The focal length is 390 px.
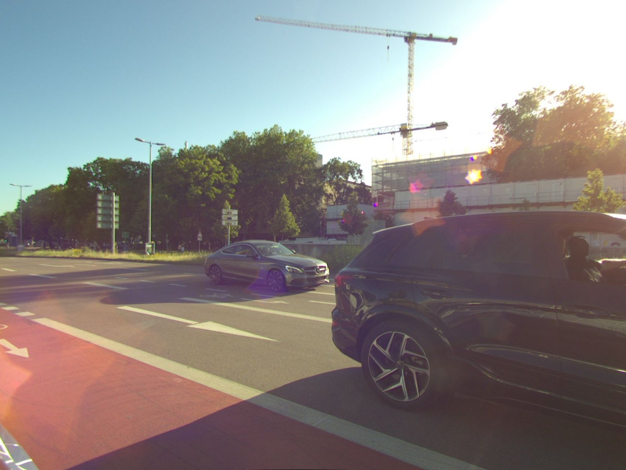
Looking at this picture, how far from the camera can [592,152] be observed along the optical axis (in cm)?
5263

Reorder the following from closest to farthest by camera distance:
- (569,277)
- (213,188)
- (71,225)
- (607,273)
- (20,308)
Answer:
(569,277) → (607,273) → (20,308) → (213,188) → (71,225)

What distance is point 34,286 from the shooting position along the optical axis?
1289 cm

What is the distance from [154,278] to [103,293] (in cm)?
424

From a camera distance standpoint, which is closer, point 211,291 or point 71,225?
point 211,291

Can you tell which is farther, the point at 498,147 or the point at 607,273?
the point at 498,147

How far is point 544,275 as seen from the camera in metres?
2.81

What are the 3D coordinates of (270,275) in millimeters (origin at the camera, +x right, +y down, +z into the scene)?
(-1169, 1072, 10723)

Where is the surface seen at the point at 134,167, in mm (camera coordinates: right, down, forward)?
(-35276, -13006, 76032)

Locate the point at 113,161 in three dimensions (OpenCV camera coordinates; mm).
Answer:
(-38697, -13849, 74289)

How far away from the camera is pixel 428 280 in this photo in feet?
10.6

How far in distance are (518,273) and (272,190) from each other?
2926 inches

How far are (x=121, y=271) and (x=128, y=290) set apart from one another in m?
8.63

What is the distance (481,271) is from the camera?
2.98m

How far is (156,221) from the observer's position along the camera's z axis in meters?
59.0

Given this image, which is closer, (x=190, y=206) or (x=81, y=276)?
(x=81, y=276)

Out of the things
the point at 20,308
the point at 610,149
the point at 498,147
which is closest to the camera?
the point at 20,308

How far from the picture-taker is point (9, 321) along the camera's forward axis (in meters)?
7.21

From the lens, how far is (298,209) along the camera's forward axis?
76949 mm

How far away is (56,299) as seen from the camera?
32.9ft

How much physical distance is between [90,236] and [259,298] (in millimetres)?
70281

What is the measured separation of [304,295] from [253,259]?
217 cm

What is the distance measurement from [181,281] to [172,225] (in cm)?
5937
